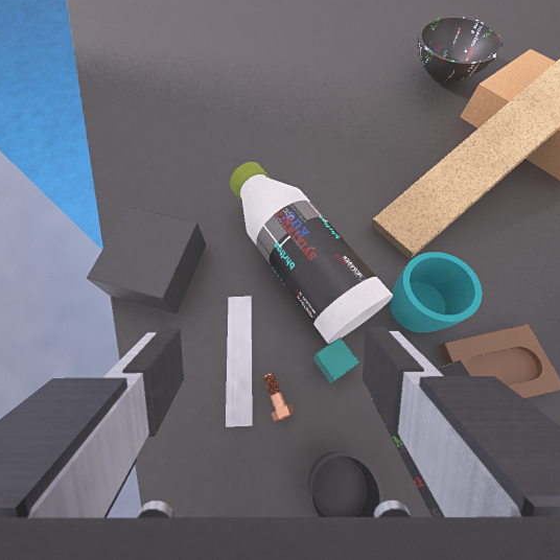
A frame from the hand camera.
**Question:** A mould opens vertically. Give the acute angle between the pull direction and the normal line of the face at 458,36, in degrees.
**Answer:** 58 degrees

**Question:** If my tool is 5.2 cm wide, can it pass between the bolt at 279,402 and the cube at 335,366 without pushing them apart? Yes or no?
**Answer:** No

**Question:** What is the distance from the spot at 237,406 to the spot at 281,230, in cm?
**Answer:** 12.0 cm

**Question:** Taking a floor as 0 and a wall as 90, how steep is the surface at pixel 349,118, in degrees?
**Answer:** 0 degrees

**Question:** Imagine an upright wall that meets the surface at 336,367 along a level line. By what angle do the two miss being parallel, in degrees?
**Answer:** 90 degrees

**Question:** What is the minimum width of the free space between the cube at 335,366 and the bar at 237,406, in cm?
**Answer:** 4.3 cm

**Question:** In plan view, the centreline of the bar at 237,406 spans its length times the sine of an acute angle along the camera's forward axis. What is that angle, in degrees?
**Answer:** 87 degrees

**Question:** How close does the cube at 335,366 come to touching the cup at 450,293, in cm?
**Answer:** 4.4 cm

